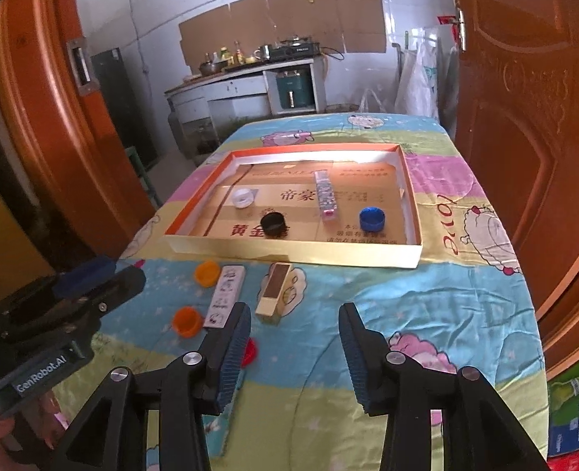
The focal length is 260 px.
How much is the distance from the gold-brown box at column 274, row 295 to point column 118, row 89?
287.9 cm
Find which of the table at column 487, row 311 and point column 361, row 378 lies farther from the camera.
the table at column 487, row 311
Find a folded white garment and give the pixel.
No folded white garment in view, so I can't say.
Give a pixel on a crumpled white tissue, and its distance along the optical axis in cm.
There isn't a crumpled white tissue in this view.
